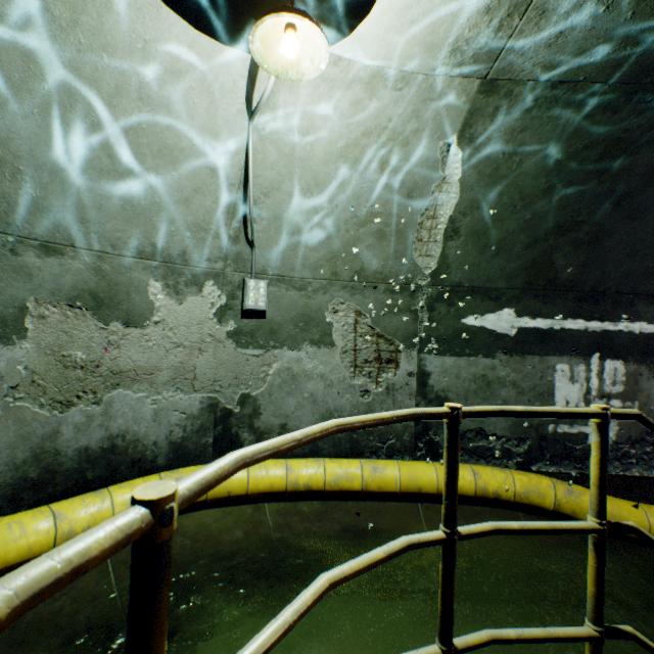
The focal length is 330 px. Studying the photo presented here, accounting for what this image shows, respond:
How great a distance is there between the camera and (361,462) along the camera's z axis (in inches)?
168

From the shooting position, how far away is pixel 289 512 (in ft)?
13.0

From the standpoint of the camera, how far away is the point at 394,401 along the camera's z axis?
15.1ft

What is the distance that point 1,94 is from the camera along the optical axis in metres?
2.35

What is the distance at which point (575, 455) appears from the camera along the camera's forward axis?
459 centimetres

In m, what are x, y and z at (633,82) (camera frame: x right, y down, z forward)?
(2.58, -2.06, 2.76)

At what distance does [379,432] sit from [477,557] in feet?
5.62

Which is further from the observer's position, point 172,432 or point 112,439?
point 172,432

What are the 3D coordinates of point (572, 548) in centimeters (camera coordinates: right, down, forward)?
(280, 252, 373)

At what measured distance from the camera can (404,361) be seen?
4.61 meters

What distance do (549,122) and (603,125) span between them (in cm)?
54

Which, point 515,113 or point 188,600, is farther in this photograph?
point 515,113

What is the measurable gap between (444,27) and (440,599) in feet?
11.2

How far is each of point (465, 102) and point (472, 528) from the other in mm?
3541

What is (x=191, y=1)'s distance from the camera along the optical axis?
2.30 m

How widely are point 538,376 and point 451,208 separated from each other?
2644 millimetres

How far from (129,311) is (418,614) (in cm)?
412

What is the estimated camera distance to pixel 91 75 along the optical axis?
99.3 inches

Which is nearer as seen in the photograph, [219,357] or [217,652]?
[217,652]

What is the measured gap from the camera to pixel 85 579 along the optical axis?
2.86m

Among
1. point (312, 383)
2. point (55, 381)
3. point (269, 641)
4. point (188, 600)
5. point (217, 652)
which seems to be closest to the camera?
point (269, 641)

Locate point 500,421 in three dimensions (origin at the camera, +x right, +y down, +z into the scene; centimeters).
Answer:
(244, 133, 461)

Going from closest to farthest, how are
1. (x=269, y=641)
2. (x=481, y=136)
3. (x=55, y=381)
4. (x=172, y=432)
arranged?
(x=269, y=641)
(x=55, y=381)
(x=481, y=136)
(x=172, y=432)
